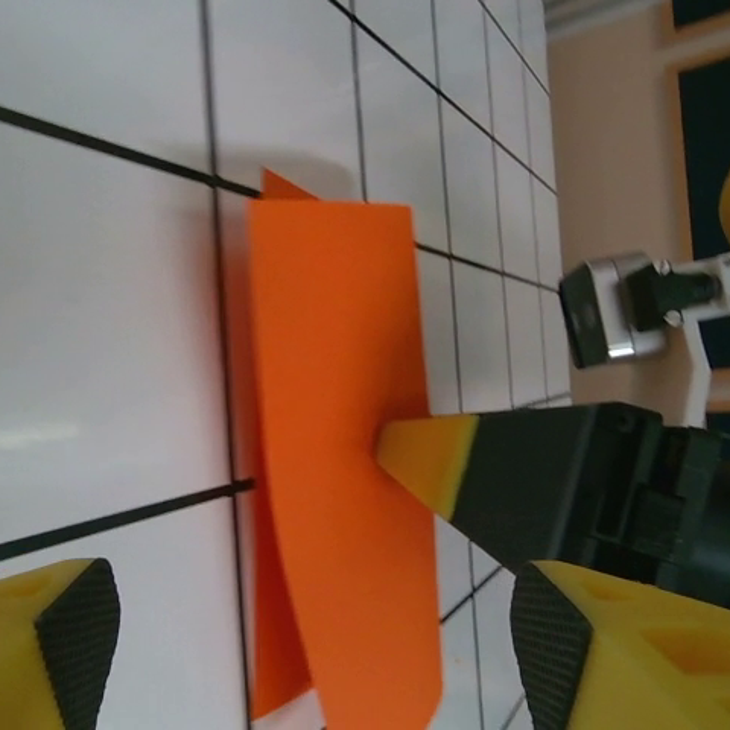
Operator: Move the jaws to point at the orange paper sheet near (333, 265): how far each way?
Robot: Right by 7 mm, up by 13 mm
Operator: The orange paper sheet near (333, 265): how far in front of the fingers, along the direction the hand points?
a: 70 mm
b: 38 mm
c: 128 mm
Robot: c
